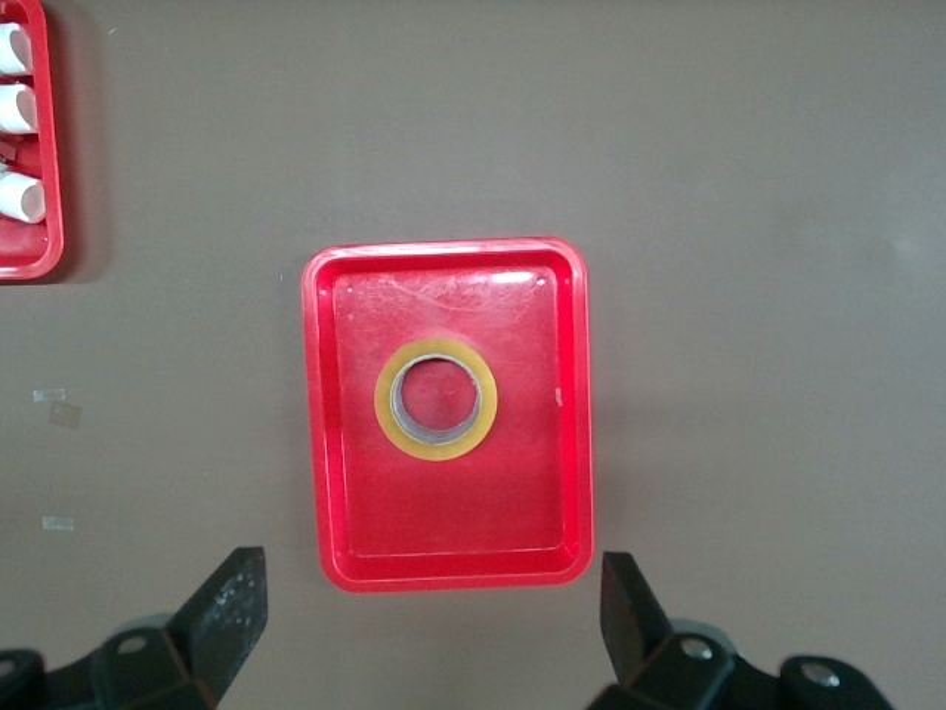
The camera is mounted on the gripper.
Aligning the TCP with the tape seen at (432, 444) requires a shift to the left.
From the end effector fingertips to the red tray seen at (464, 491) it is 16.5 in.
Looking down the gripper's axis, the fingertips are behind the tape seen at (432, 444) by 14.0 in.
